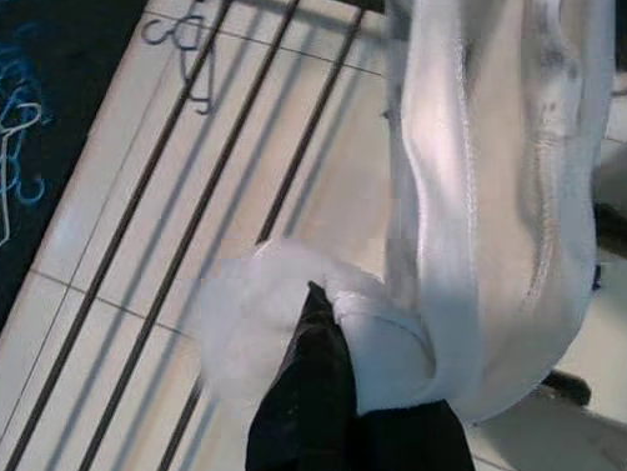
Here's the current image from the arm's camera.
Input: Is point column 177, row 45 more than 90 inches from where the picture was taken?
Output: no
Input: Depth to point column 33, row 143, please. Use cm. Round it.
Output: 94 centimetres
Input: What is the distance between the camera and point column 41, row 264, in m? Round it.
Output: 0.89 metres
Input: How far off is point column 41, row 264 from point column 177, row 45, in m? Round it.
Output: 0.49 metres
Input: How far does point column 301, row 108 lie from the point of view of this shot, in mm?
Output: 942 millimetres
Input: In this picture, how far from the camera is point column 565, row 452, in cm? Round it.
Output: 36 centimetres
